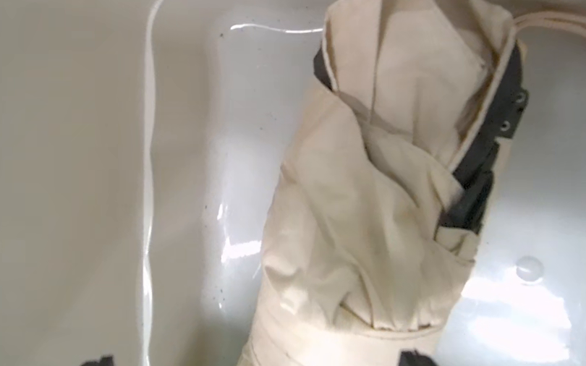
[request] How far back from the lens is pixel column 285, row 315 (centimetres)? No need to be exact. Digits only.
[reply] 14
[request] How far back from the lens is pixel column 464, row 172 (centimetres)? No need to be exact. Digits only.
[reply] 14
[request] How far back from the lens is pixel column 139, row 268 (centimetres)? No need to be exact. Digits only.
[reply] 18
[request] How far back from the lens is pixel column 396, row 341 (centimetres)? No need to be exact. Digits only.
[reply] 14
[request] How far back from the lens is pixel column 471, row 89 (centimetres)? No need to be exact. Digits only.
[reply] 14
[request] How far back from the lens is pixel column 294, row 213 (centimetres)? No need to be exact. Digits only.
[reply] 14
